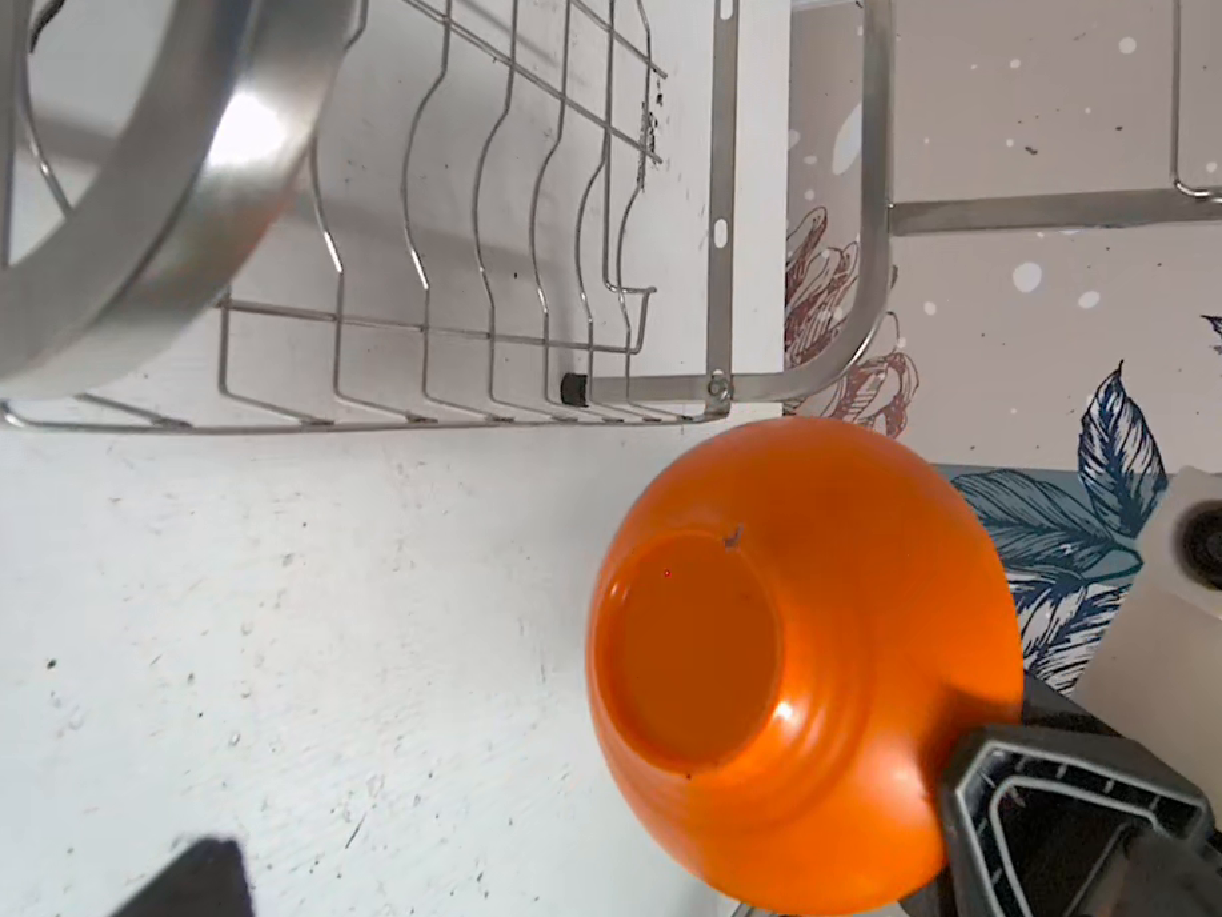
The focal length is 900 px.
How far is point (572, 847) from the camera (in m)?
0.440
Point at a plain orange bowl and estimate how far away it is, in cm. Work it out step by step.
Location: (788, 677)
Edges: (604, 562), (953, 743)
Span in pixels = sqrt((953 - 604)^2 + (743 - 562)^2) = 393 px
True span ≈ 8.1 cm
Depth = focal length * true span / span in pixels = 900 * 8.1 / 393 = 18.5 cm
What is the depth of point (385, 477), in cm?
31.6
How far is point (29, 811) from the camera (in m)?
0.207
